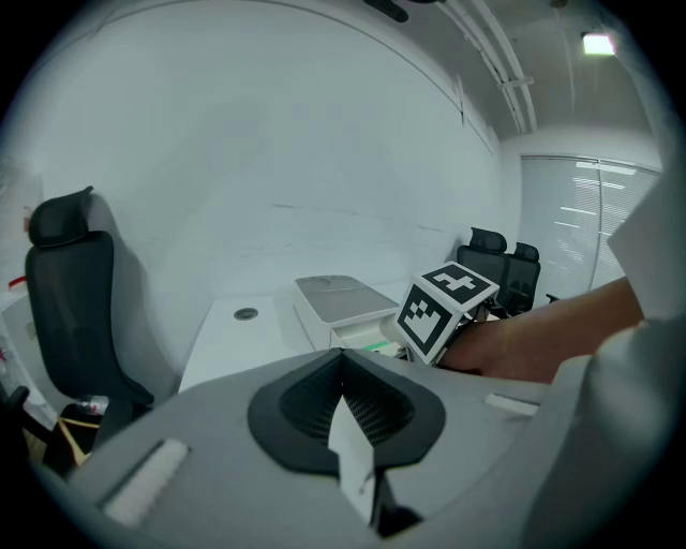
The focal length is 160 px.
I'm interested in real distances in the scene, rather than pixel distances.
1. I'd like to know the distance between point (x=285, y=245) and point (x=270, y=163).
11.1 inches
2. Give the depth of point (x=401, y=206) relative to the camera.
29.5 inches
3. How much distance lies between point (x=401, y=206) and point (x=325, y=252), point to point?
18.0 inches
